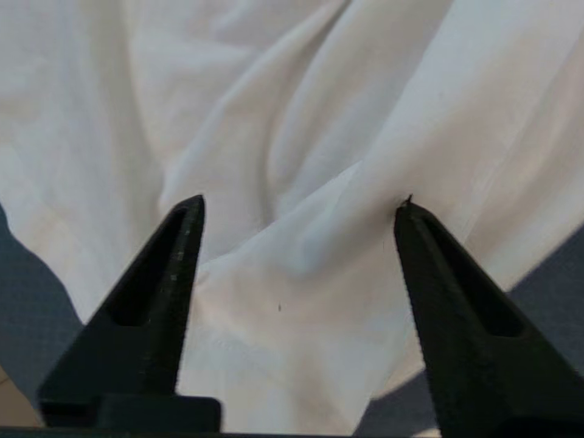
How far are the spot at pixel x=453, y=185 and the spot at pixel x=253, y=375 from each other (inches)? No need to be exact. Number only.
4
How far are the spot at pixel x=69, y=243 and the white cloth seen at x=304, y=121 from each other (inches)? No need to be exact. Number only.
5
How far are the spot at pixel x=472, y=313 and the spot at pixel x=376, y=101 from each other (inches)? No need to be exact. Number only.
3
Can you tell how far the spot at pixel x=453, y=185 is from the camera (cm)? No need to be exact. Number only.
12
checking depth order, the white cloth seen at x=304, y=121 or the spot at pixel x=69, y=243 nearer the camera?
white cloth seen at x=304, y=121
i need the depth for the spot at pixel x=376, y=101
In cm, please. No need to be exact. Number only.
15
